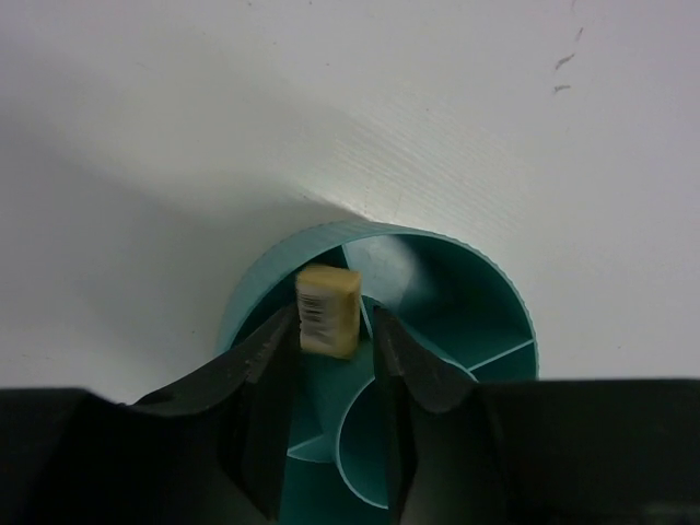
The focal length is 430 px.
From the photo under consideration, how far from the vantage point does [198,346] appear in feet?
0.815

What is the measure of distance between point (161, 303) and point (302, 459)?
12.0cm

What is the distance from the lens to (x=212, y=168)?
0.776 ft

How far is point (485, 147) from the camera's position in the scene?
0.926ft

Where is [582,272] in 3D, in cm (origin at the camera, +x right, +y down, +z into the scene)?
(17.2, 0.7, 32.1)

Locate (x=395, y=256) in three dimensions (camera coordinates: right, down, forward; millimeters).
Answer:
(24, -4, 249)

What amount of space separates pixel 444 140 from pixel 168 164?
16.5cm

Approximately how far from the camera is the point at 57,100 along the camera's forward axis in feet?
0.692

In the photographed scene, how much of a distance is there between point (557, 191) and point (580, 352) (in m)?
0.128

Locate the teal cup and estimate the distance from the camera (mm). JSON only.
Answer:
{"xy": [481, 275], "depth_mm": 203}

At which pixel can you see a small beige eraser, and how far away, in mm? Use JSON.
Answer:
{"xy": [328, 312], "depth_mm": 158}

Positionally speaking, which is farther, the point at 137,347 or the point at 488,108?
the point at 488,108

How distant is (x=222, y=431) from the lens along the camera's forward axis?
0.067 meters

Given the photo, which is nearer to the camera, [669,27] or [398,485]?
[398,485]

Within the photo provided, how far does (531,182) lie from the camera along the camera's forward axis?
0.296 metres

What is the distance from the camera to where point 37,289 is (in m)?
0.221

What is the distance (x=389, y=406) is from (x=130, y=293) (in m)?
0.192

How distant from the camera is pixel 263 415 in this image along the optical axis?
9.4 cm

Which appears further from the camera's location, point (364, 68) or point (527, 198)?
point (527, 198)
